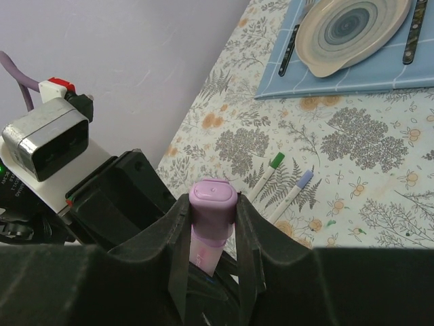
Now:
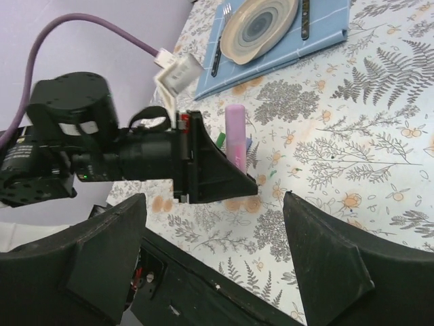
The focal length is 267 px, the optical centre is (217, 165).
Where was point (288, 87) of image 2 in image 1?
[370, 123]
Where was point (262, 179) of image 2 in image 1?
[317, 224]
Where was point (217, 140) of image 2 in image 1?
[273, 159]
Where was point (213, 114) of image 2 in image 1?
[274, 124]
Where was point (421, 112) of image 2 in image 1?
out of view
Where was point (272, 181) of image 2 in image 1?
[328, 232]
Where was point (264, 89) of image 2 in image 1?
[339, 114]
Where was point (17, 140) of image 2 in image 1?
moved
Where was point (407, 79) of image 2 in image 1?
out of view
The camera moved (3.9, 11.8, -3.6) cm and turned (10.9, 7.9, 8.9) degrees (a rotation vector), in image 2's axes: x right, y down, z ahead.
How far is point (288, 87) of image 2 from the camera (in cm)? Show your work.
Same point in image 1: (370, 123)
Lens distortion: small
Without the rotation = (370, 123) rotated by (-10.9, -7.9, -8.9) degrees = (319, 157)
Shift in y = 157 - 87 = 70 px
Pixels from centre = 157 - 165 = -8 px
Depth = (focal length * move down - pixels from centre * move ahead) / shift = (267 * 11.8 - (-8) * (-3.6)) / 70 = (3150.6 - 28.8) / 70 = 3121.8 / 70 = 44.6 cm
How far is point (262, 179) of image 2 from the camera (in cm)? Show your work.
Same point in image 1: (317, 224)
Lens distortion: small
Without the rotation = (317, 224) rotated by (-10.9, -7.9, -8.9) degrees = (293, 262)
Shift in y = 262 - 179 = 83 px
Pixels from centre = 262 - 165 = 97 px
Depth = (focal length * move down - pixels from centre * move ahead) / shift = (267 * 11.8 - 97 * (-3.6)) / 83 = (3150.6 - (-349.2)) / 83 = 3499.8 / 83 = 42.2 cm
